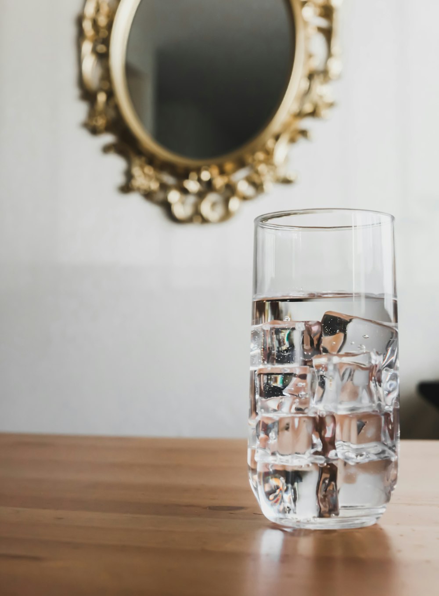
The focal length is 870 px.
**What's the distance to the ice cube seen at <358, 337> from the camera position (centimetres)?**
38.7 cm.

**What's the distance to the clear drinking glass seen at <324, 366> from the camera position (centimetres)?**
38.4 cm.

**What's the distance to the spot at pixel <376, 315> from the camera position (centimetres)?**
39.2 cm.

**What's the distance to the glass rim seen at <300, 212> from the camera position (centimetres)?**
40.1 cm.

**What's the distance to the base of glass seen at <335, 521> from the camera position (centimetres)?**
38.2 cm.

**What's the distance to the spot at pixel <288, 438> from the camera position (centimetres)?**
38.5 cm.

